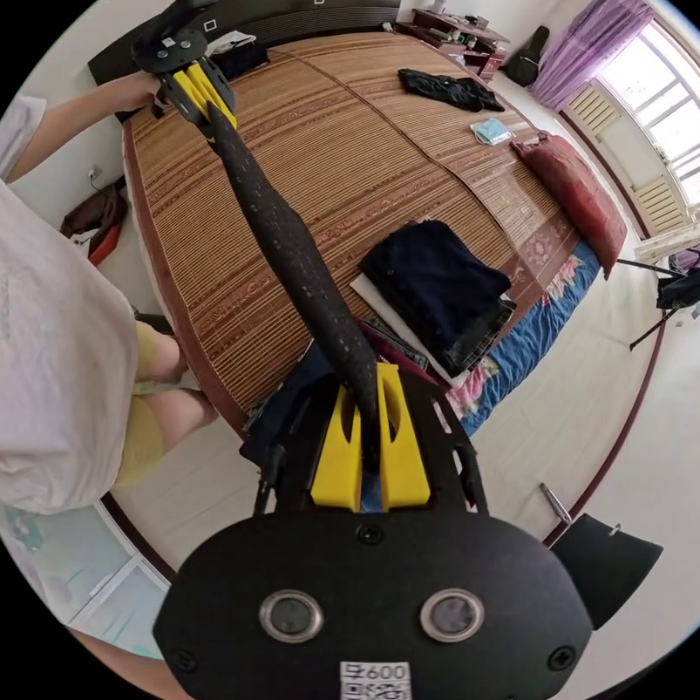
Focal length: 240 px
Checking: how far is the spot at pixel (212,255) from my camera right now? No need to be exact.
70cm
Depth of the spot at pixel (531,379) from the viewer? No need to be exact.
139cm
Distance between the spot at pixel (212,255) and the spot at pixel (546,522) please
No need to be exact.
273cm
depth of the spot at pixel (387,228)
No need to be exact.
70cm
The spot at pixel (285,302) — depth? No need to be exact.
68cm
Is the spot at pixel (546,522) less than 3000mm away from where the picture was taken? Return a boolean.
true
